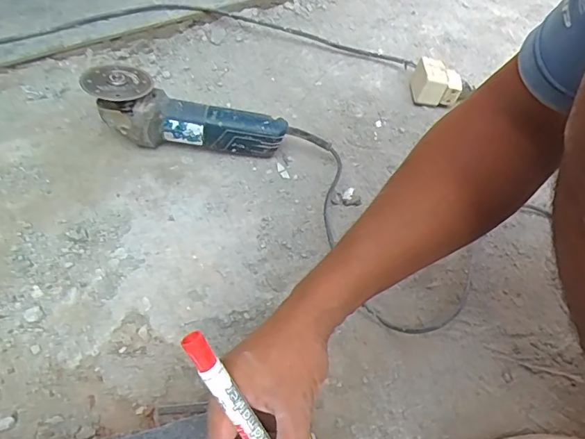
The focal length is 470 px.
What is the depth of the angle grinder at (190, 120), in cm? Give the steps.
Edge pixels: (79, 80), (277, 149)
Physical size ≈ 30.8 cm
Size in pixels = √((277 − 79)² + (149 − 80)²) = 210 px
Distance from the camera = focal length × physical size ÷ size in pixels = 470 × 30.8 ÷ 210 = 68.9 cm
